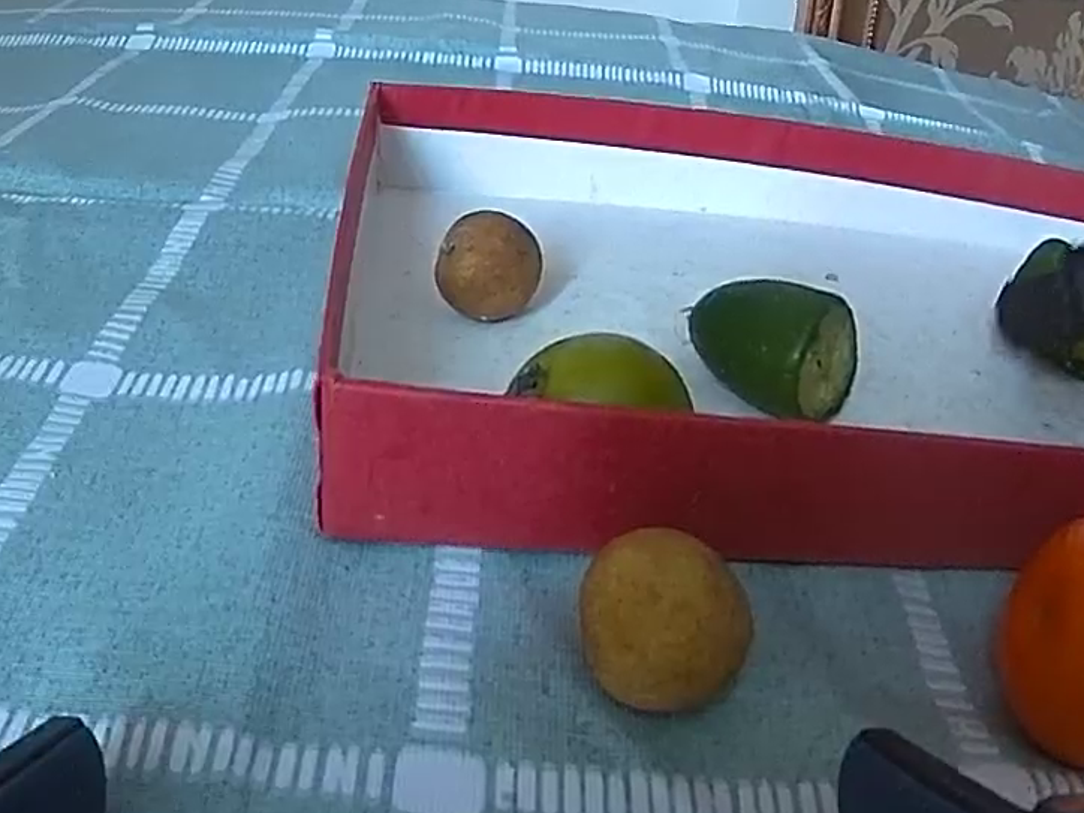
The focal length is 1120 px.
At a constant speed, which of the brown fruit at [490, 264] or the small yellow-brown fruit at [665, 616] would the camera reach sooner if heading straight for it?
the small yellow-brown fruit
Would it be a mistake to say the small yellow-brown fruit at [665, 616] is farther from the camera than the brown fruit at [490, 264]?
yes
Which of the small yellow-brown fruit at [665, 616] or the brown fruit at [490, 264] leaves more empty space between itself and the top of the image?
the small yellow-brown fruit
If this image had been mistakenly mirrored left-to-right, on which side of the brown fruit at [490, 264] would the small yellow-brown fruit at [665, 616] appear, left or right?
left
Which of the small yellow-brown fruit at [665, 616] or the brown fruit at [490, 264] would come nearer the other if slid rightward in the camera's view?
the brown fruit
